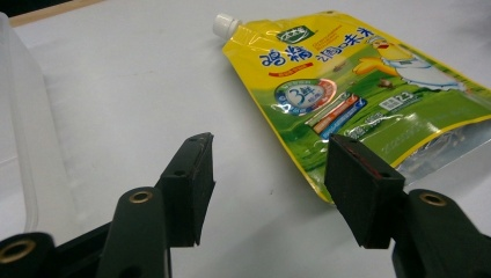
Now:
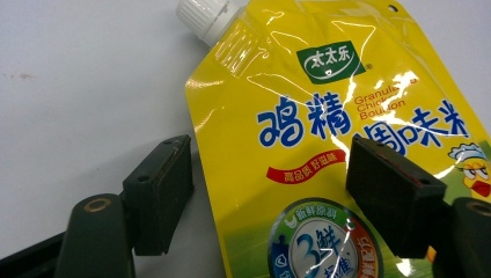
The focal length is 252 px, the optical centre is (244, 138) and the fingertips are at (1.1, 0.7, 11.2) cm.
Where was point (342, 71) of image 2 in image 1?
[302, 37]
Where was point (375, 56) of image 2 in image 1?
[318, 26]
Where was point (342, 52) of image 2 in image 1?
[300, 30]
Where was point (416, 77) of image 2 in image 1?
[341, 26]
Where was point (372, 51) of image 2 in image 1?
[316, 25]
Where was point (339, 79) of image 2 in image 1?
[302, 40]
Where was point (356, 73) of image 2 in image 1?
[310, 36]
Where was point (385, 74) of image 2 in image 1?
[326, 31]
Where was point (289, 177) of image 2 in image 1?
[281, 75]
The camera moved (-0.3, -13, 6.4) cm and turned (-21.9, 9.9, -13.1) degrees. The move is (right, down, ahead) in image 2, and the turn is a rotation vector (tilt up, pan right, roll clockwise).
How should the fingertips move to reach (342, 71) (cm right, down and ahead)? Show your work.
Same point in image 1: (302, 37)
Lens distortion: small
Corrected for the turn = (302, 37) rotated by (21.9, -9.9, 13.1) degrees = (305, -78)
Parallax in y = -78 − 71 = -149 px
Pixels from centre = -78 − 138 = -216 px
Depth = (focal length × move down − pixels from centre × move ahead) / parallax = (252 × (-13) − (-216) × 6.4) / (-149) = (-3276 − (-1382.4)) / (-149) = -1893.6 / (-149) = 12.7 cm
Right of the camera = (x − centre x) × depth / focal length = (342 − 244) × 12.7 / 252 = 4.9 cm
Down from the camera = (y − centre y) × depth / focal length = (71 − 138) × 12.7 / 252 = -3.4 cm
From the fingertips = (right, down, depth) − fingertips = (4.9, -3.4, 12.7) − (1.1, 0.7, 11.2) = (3.8, -4.1, 1.5) cm
Between the fingers? no
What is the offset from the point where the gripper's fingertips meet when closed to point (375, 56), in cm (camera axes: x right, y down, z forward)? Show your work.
Same point in image 1: (318, 26)
Lens distortion: small
Corrected for the turn = (318, 26) rotated by (21.9, -9.9, 13.1) degrees = (327, -87)
Parallax in y = -87 − 56 = -143 px
Pixels from centre = -87 − 138 = -225 px
Depth = (focal length × move down − pixels from centre × move ahead) / parallax = (252 × (-13) − (-225) × 6.4) / (-143) = (-3276 − (-1440)) / (-143) = -1836 / (-143) = 12.8 cm
Right of the camera = (x − centre x) × depth / focal length = (375 − 244) × 12.8 / 252 = 6.7 cm
Down from the camera = (y − centre y) × depth / focal length = (56 − 138) × 12.8 / 252 = -4.2 cm
From the fingertips = (right, down, depth) − fingertips = (6.7, -4.2, 12.8) − (1.1, 0.7, 11.2) = (5.6, -4.9, 1.6) cm
Between the fingers? no
